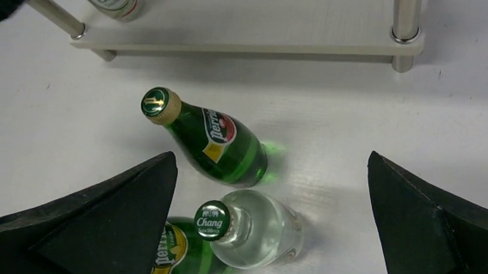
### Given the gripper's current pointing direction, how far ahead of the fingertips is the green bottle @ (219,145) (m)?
0.098 metres

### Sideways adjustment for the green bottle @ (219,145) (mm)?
left 53 millimetres

